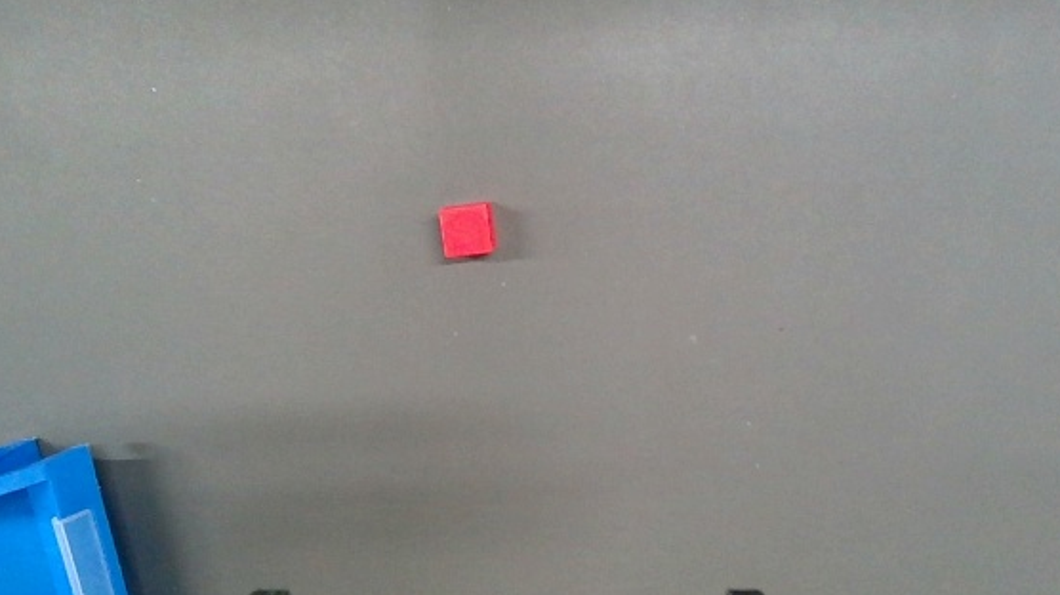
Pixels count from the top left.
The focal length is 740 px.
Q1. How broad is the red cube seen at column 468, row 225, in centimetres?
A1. 3.9 centimetres

